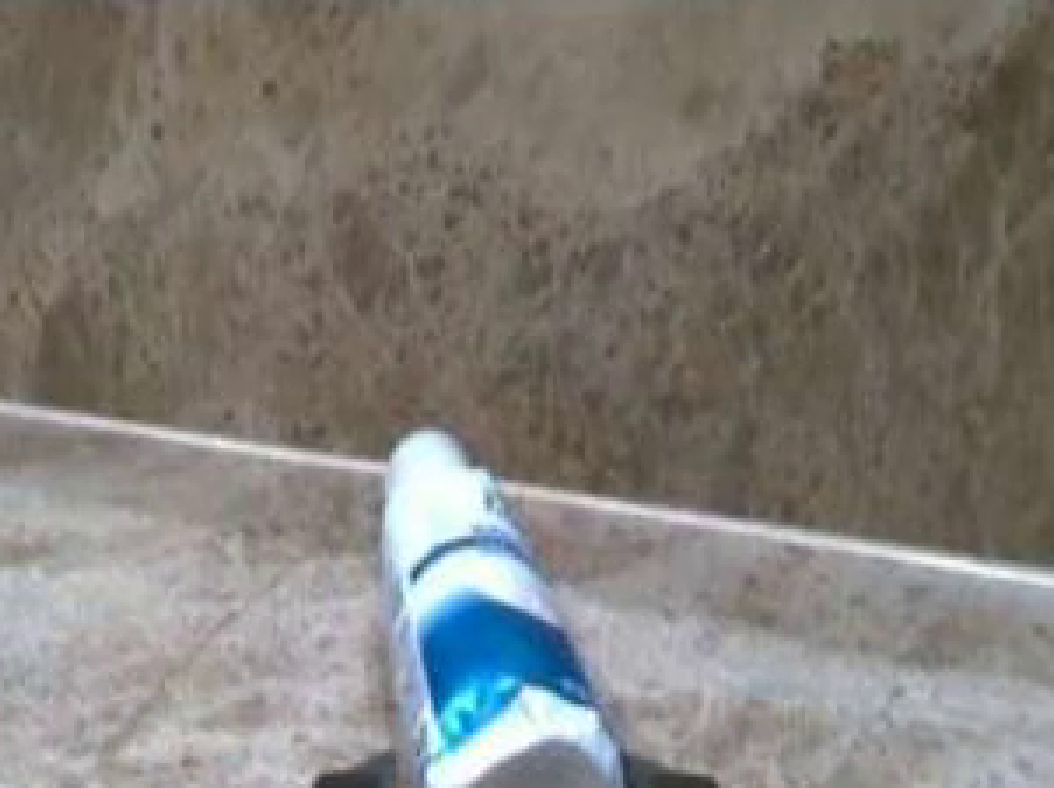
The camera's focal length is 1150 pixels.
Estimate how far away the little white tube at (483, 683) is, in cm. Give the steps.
True size ≈ 3.9 cm
Edge pixels: (397, 700), (586, 664)
Size in pixels = √((586 - 397)² + (700 - 664)²) = 192 px
Distance from the camera = focal length · true size / size in pixels = 1150 · 3.9 / 192 = 23.4 cm
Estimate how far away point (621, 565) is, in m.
0.33
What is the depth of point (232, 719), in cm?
28.0
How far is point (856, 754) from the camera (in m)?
0.26
